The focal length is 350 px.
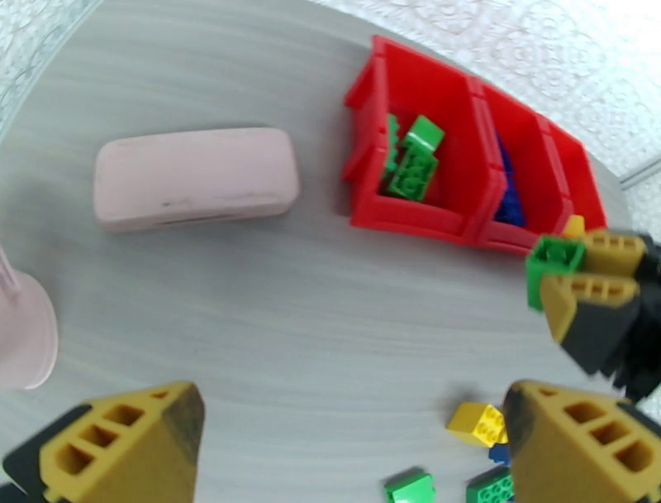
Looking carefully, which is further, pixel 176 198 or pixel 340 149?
pixel 340 149

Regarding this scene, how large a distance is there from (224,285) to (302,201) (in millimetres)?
98

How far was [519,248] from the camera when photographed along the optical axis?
333mm

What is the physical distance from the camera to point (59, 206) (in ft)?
0.67

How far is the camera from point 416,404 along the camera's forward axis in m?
0.27

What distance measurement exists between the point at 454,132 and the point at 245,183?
22.0 centimetres

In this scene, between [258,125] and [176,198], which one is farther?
[258,125]

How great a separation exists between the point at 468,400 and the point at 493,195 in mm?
195

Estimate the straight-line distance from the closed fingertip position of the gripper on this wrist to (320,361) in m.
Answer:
0.17

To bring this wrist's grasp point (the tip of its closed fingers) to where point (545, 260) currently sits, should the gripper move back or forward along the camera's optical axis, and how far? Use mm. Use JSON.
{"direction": "forward", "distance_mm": 102}

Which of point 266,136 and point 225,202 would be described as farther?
point 266,136

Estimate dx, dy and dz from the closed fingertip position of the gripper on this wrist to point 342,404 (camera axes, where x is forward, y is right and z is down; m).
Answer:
(0.159, -0.006, 0.080)

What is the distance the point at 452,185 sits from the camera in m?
0.33

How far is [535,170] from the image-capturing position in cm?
36.5

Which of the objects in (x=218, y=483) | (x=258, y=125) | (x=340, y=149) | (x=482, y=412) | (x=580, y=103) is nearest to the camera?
(x=218, y=483)

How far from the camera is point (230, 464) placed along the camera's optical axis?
20.1 cm

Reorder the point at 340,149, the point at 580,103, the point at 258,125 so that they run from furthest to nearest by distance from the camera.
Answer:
the point at 580,103 → the point at 340,149 → the point at 258,125

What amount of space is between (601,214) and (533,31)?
0.30 meters

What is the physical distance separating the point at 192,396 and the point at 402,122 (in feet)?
1.14

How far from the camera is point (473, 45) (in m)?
0.46

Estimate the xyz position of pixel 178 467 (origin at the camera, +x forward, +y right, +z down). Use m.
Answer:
(0.070, -0.047, 0.063)

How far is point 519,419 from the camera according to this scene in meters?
0.08

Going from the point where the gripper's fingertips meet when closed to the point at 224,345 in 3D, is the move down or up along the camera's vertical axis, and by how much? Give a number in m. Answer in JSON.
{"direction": "down", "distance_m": 0.027}

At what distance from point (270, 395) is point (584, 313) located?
214 mm

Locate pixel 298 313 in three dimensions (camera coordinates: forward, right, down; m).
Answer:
(0.260, -0.037, 0.055)

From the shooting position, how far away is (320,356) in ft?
0.84

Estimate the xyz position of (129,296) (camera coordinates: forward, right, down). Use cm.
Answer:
(21.2, -16.0, 4.1)
